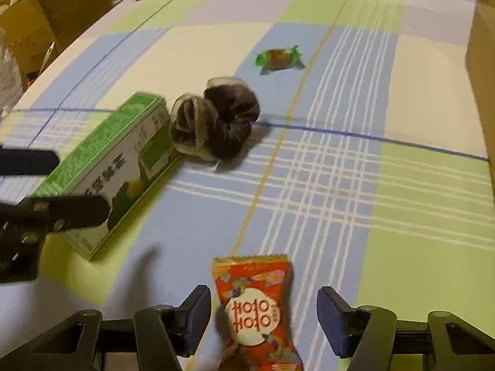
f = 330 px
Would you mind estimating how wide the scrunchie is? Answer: About 0.063 meters.
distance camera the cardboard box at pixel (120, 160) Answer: About 0.205 meters.
